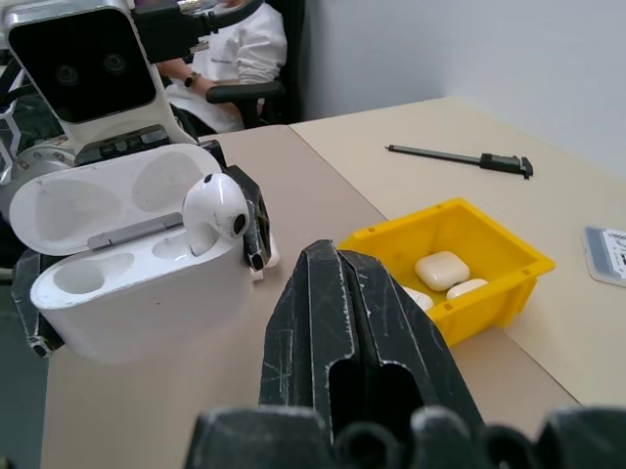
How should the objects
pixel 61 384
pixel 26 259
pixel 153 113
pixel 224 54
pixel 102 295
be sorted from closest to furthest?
pixel 102 295, pixel 26 259, pixel 153 113, pixel 61 384, pixel 224 54

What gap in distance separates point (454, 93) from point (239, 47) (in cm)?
76.8

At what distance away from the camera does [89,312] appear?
0.316 feet

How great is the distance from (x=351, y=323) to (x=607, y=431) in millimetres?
34

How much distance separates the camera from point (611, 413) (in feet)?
0.15

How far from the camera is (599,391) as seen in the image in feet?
1.03

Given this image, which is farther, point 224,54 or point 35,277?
point 224,54

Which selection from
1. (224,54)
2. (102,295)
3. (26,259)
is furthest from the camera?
(224,54)

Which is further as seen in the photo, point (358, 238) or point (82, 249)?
point (358, 238)

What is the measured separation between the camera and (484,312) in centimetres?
32.1

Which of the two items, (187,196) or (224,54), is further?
(224,54)

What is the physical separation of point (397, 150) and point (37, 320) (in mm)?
607

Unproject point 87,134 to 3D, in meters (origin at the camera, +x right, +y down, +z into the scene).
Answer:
(-0.089, -0.039, 0.155)

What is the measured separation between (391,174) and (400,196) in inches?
2.38

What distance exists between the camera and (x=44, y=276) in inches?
4.02

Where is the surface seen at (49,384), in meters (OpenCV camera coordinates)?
(-0.209, 0.124, 0.309)

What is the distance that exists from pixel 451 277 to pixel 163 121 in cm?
31.5

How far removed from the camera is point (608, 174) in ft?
1.95

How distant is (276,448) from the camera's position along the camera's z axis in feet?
0.14

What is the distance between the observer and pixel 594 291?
1.306ft

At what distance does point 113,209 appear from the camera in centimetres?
11.1

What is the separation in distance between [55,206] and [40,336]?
1.37 inches

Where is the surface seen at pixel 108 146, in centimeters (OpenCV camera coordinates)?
(-7.9, -3.4, 15.3)
